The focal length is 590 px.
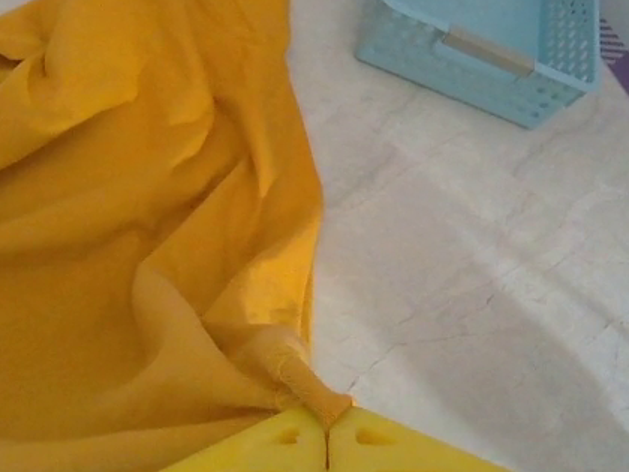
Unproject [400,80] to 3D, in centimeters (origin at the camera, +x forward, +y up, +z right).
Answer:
(54.1, 14.5, 8.0)

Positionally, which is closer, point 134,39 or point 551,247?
point 134,39

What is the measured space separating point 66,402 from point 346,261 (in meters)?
0.212

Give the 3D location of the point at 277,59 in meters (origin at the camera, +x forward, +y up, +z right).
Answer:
(0.476, 0.145, -0.030)

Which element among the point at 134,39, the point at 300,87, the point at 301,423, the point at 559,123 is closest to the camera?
the point at 301,423

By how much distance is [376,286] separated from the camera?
0.447 m

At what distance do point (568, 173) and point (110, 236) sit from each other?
1.372ft

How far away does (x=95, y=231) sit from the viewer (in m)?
0.384

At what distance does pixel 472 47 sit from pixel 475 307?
0.693ft

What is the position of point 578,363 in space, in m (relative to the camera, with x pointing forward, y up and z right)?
(0.475, -0.103, 0.215)

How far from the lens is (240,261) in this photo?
1.333ft

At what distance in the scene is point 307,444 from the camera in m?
0.078

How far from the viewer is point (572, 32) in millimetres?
557

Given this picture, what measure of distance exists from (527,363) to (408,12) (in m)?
0.293

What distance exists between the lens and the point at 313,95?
50.4 cm

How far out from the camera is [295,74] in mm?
507

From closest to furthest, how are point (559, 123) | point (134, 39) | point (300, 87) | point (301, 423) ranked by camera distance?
point (301, 423) < point (134, 39) < point (300, 87) < point (559, 123)

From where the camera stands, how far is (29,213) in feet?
1.231

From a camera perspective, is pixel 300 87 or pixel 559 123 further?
pixel 559 123

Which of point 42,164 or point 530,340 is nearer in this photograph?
point 42,164

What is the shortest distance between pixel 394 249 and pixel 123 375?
221mm

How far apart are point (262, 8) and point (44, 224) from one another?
258 mm

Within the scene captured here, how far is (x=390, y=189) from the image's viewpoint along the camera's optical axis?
488 mm
